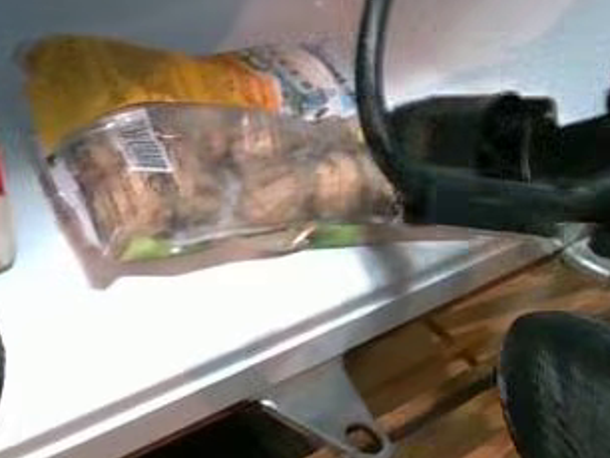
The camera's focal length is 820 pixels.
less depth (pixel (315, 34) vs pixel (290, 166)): pixel (290, 166)
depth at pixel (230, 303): 28 cm
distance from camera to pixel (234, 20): 44 cm
